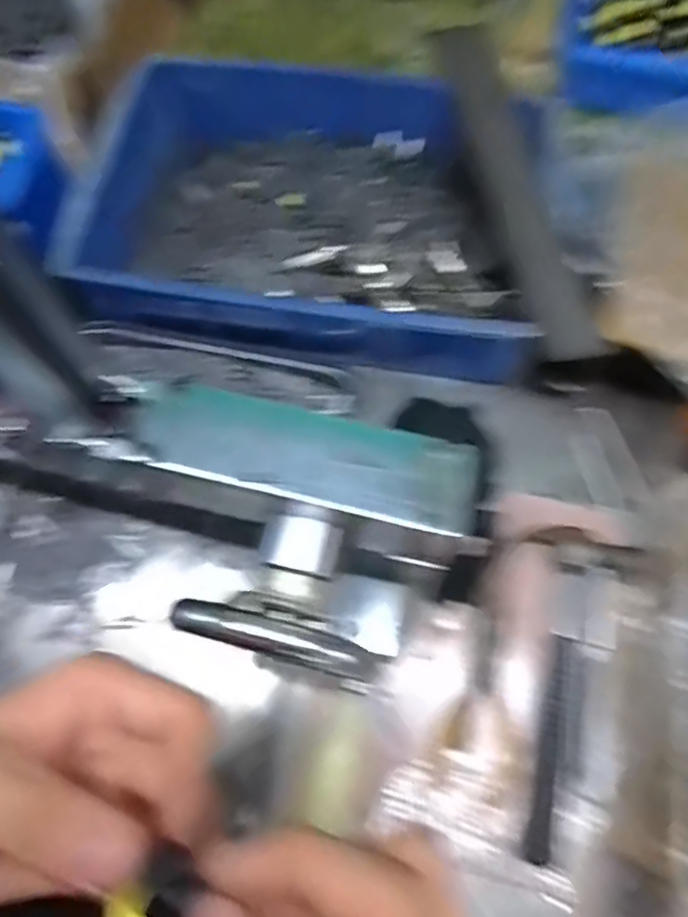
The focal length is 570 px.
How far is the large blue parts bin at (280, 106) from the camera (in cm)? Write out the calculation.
Edge pixels: (49, 248), (532, 332)
Real span ≈ 41.0 cm
Span in the image = √((532 − 49)² + (332 − 248)²) = 490 px
Depth = focal length × real span / span in the image = 570 × 41.0 / 490 = 47.7 cm
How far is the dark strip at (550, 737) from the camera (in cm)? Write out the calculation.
Edge pixels: (560, 637), (533, 865)
Real span ≈ 14.6 cm
Span in the image = √((560 − 533)² + (865 − 637)²) = 230 px
Depth = focal length × real span / span in the image = 570 × 14.6 / 230 = 36.2 cm
